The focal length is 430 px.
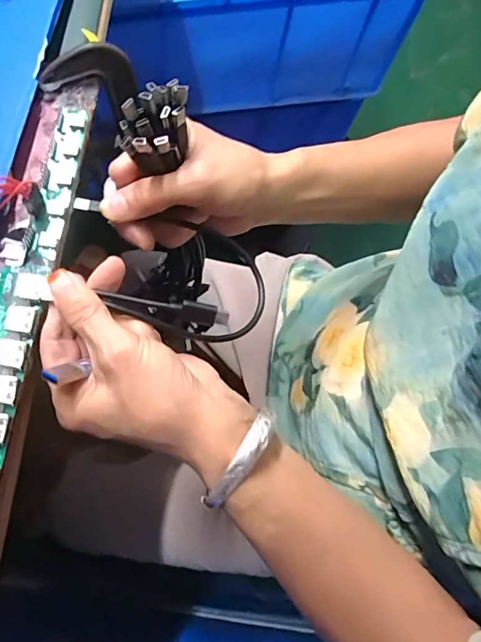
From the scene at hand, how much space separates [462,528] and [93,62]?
1.085 ft

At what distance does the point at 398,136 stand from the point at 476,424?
194 millimetres

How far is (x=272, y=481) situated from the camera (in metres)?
0.210

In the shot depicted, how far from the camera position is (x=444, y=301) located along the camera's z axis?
28.7 cm

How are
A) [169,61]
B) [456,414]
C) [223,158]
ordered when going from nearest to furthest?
[223,158]
[456,414]
[169,61]

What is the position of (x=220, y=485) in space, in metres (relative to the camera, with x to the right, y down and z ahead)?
(-0.012, 0.076, 0.199)

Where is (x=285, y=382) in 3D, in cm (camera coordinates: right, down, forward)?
(3.9, 6.5, 46.3)

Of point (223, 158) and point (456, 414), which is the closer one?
point (223, 158)

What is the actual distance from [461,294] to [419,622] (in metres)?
0.173

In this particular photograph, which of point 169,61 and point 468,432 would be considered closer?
point 468,432

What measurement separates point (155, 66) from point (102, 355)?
479 millimetres

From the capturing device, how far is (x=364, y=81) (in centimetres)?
64.1

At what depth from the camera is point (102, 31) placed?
0.297 m

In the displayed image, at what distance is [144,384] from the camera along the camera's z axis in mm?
187

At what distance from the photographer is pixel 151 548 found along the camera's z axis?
1.522ft

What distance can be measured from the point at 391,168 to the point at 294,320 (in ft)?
0.652

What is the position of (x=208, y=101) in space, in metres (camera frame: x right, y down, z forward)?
(-0.054, -0.307, 0.600)

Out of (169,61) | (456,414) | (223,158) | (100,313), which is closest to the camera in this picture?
(100,313)

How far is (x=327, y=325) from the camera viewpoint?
0.415 m

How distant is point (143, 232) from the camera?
0.236m

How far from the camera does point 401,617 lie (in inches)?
8.61

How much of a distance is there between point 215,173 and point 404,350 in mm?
169
